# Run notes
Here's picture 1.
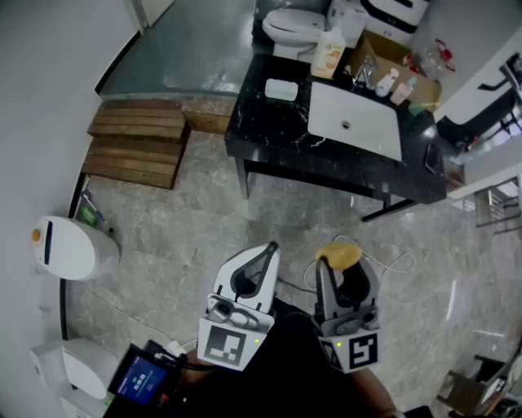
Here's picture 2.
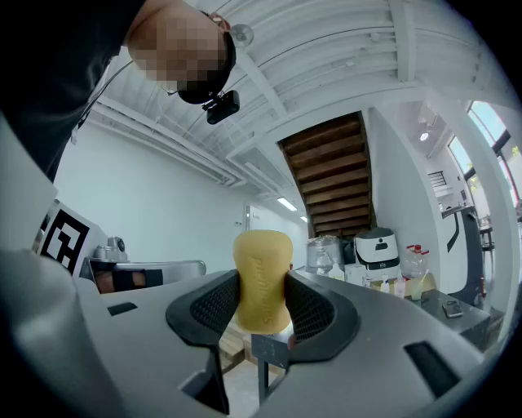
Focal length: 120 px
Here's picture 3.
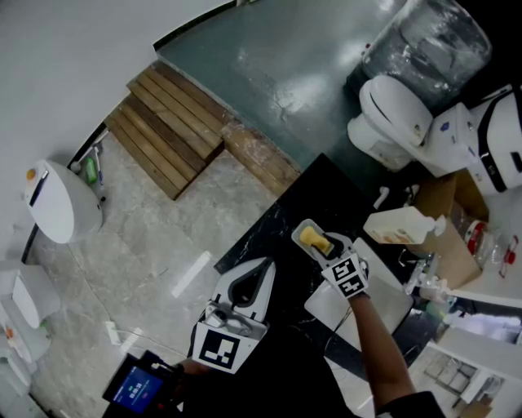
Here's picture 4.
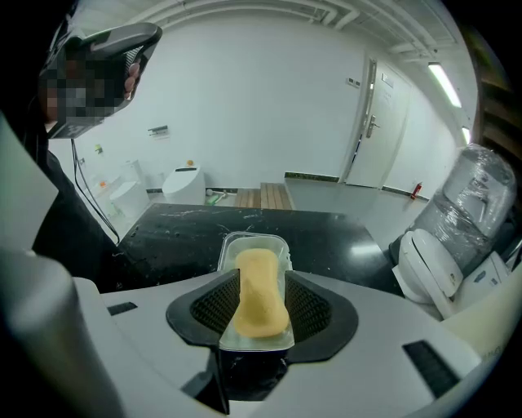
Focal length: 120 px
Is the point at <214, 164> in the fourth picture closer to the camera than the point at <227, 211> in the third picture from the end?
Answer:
yes
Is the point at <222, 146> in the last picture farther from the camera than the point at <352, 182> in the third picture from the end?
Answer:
no
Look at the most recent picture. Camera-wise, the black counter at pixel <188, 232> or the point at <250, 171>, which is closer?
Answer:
black counter at pixel <188, 232>
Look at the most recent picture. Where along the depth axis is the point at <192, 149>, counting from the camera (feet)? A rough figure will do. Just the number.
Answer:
5
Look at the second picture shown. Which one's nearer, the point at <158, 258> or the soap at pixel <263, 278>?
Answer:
soap at pixel <263, 278>
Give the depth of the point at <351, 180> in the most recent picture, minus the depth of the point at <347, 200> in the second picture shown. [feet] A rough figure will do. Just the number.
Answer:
-1
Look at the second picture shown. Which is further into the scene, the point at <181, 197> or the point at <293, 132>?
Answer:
point at <181, 197>
